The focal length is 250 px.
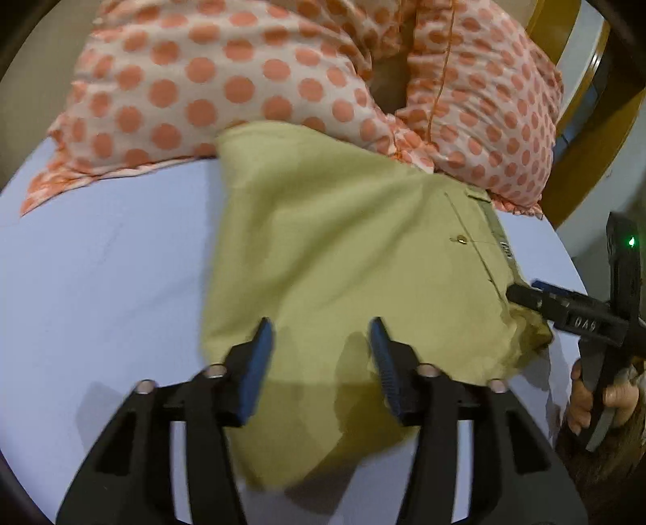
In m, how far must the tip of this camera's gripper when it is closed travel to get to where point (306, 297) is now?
0.02

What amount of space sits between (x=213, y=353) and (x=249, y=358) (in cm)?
3.6

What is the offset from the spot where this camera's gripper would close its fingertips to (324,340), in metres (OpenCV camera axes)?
(0.001, 0.006, -0.002)

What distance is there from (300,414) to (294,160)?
0.15m

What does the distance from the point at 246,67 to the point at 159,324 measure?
0.735 ft

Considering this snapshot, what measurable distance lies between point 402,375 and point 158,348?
12.7 centimetres

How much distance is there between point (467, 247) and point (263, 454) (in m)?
0.23

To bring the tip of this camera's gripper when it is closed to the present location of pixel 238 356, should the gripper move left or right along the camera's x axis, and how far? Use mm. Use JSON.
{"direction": "left", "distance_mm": 32}

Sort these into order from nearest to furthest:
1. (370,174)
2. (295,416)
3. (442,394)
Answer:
(442,394), (295,416), (370,174)

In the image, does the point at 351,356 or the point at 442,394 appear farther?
the point at 351,356

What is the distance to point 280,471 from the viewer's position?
0.09 meters

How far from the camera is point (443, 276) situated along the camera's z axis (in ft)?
0.56

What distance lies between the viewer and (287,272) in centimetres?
13.5

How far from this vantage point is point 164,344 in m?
0.12

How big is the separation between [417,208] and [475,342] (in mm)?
121

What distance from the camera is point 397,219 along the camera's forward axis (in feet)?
0.61

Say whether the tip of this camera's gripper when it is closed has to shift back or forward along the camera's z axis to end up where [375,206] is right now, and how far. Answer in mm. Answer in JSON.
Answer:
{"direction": "forward", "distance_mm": 49}

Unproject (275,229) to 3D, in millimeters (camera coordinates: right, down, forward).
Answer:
(-26, -20, 137)

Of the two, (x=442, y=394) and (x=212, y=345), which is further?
(x=212, y=345)

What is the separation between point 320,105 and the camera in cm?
21.3

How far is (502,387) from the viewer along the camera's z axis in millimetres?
62

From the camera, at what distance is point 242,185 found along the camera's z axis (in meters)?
0.13

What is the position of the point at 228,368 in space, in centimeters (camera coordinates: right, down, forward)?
(-3.4, 3.8, 8.0)

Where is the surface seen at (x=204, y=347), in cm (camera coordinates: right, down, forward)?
(-6.0, 4.2, 11.1)

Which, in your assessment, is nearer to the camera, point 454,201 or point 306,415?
point 306,415

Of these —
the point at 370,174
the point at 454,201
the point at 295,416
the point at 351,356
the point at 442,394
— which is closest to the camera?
the point at 442,394

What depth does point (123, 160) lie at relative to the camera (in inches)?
6.45
